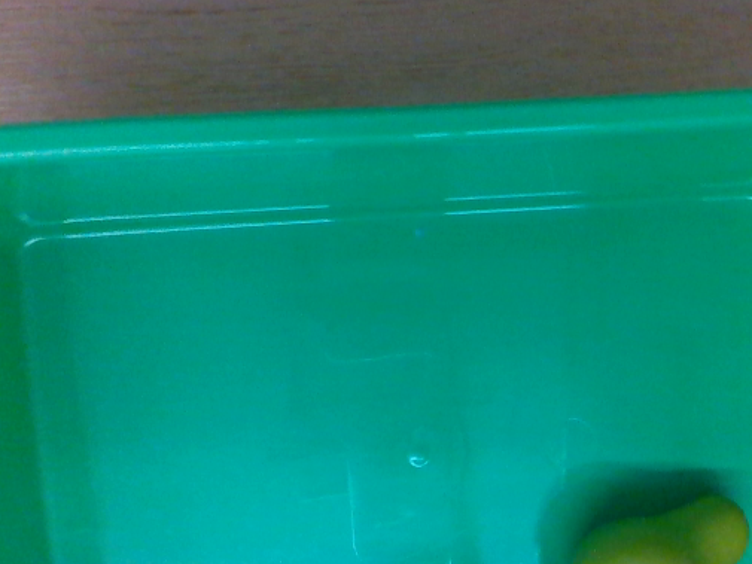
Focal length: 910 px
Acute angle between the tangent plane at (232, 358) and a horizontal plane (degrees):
6
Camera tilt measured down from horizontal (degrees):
88
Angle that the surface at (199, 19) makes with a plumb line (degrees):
90
